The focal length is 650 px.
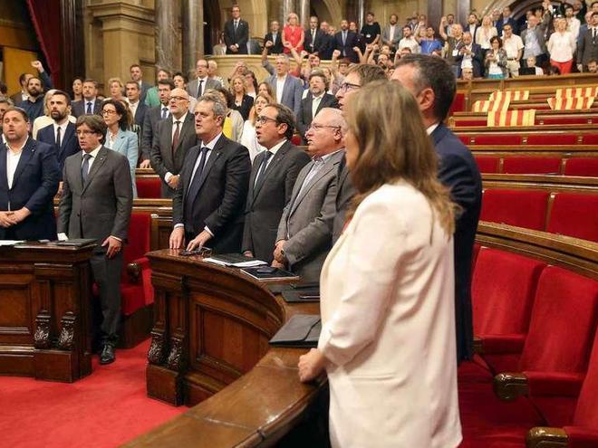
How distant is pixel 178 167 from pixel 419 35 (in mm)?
7047

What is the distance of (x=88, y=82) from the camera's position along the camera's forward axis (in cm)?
562

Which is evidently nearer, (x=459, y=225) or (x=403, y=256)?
(x=403, y=256)

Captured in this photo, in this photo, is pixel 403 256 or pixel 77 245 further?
pixel 77 245

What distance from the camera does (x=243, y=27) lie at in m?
10.4

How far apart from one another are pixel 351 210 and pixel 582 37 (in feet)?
30.0

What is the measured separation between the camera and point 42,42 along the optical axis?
9.88m

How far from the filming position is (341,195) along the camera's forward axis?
222 centimetres

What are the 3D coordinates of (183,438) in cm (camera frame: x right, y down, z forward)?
(-19, 35, 105)

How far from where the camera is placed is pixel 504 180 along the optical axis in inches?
136

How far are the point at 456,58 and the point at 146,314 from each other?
7669 millimetres

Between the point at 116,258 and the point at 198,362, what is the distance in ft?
3.14

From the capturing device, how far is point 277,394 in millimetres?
1222

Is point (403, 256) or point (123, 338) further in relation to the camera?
point (123, 338)

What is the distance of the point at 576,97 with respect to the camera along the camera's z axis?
286 inches

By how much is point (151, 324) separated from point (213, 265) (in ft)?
5.08

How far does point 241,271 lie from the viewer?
233 centimetres

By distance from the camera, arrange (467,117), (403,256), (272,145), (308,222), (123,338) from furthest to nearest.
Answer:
1. (467,117)
2. (123,338)
3. (272,145)
4. (308,222)
5. (403,256)

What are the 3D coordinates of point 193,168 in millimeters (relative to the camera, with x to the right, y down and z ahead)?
(-516, -270, 3200)

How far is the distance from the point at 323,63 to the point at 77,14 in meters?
3.85

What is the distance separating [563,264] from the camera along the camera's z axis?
1.95 metres

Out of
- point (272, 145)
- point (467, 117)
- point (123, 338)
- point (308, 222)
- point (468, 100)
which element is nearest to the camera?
point (308, 222)

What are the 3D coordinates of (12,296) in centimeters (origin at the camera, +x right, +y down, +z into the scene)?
(-142, 36, 324)
